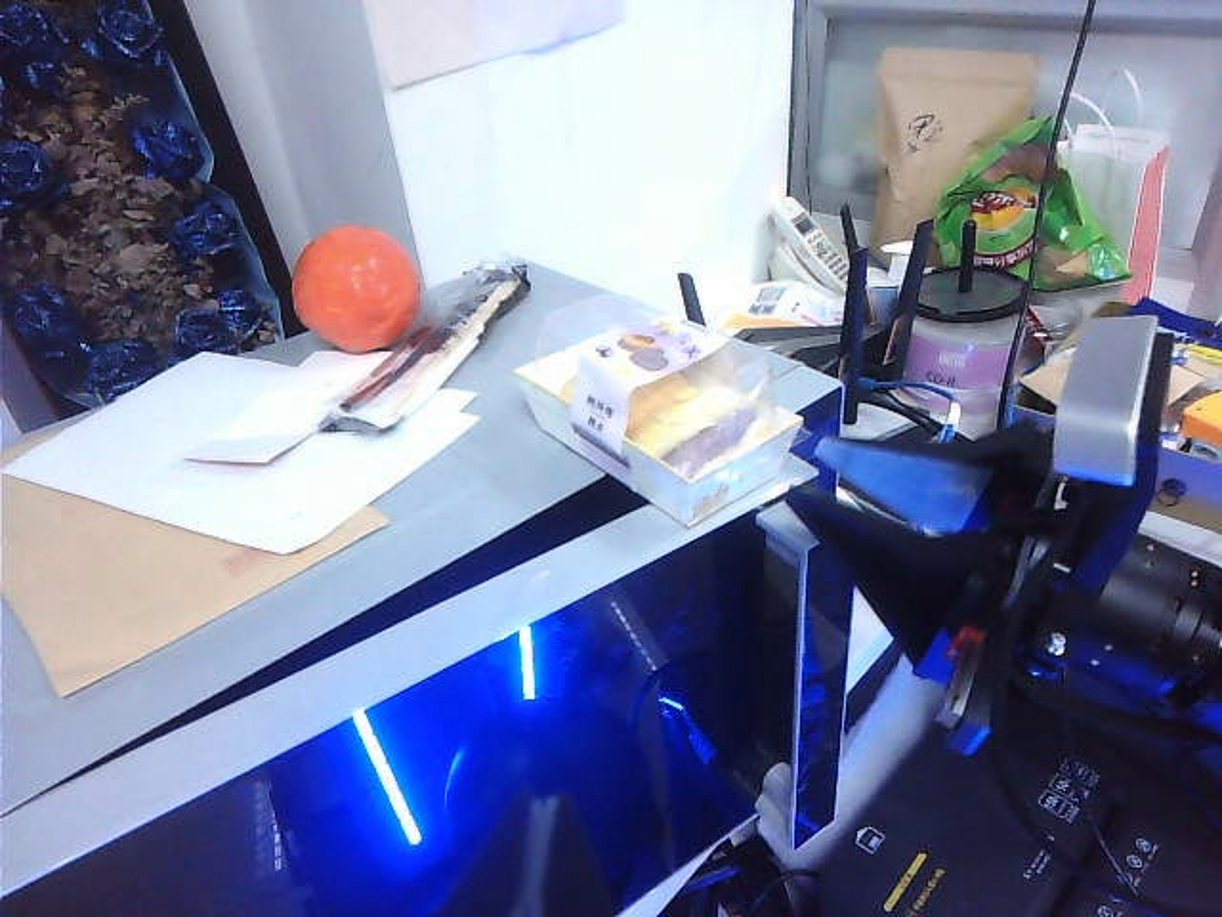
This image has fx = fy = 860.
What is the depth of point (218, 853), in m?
0.305
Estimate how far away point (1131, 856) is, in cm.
75.0
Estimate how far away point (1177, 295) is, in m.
1.061
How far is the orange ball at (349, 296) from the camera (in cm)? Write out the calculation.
True size: about 7.5 cm
Edge pixels: (323, 335), (392, 237)
Size in the image = sqrt((392 - 323)^2 + (335 - 237)^2) = 120 px
Depth = focal length * true size / size in the image = 860 * 7.5 / 120 = 53.8 cm
